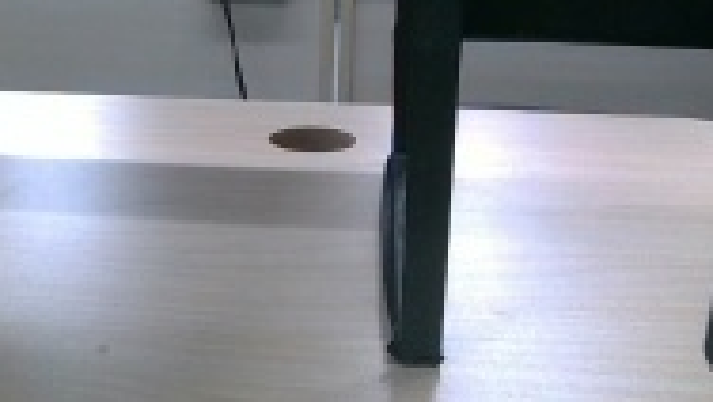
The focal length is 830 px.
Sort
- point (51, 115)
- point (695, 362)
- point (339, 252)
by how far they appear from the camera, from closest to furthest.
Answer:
point (695, 362)
point (339, 252)
point (51, 115)

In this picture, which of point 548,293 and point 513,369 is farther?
point 548,293

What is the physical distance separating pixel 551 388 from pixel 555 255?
107 millimetres

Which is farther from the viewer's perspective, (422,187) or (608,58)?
(608,58)

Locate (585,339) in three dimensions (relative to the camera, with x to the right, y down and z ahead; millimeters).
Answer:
(80, 49, 311)

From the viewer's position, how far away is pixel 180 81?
165.0cm

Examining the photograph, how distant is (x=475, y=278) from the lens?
35.1 cm

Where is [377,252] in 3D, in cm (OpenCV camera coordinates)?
(0.8, 2.2, 37.0)

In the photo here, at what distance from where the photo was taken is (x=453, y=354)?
0.969 feet

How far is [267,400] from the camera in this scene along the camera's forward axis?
262mm

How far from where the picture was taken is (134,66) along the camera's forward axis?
163.2cm

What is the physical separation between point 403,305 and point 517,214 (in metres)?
0.154

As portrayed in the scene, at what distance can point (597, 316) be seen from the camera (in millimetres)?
328

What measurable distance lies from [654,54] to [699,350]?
1.346m

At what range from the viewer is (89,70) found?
1.628 meters

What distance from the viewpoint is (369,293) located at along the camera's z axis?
0.333 meters

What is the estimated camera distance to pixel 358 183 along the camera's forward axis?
45.3cm

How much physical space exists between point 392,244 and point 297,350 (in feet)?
0.278

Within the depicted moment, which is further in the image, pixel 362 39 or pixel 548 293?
pixel 362 39

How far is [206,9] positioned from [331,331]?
1397mm

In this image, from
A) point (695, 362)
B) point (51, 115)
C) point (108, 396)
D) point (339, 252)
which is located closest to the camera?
point (108, 396)

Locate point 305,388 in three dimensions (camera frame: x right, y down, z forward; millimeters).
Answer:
(-17, 60, 269)

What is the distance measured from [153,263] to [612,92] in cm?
136.1
